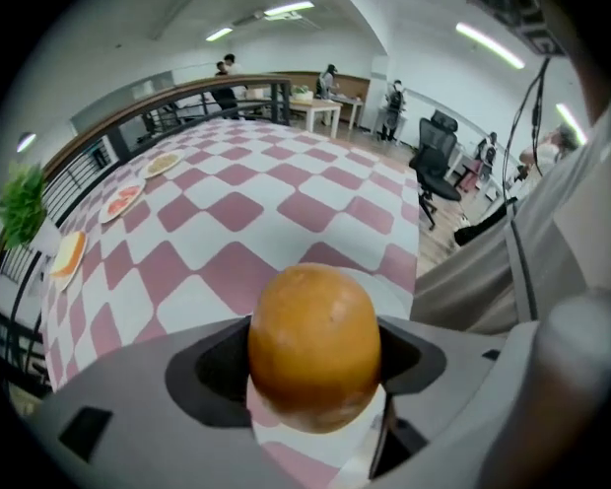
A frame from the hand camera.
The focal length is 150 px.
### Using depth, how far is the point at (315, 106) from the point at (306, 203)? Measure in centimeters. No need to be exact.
164

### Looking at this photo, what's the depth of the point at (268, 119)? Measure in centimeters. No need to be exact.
123

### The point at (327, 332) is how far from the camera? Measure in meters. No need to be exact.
0.07

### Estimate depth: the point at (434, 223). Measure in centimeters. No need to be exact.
121

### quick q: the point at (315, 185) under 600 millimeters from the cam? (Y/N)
Y.

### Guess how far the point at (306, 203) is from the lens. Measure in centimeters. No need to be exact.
24

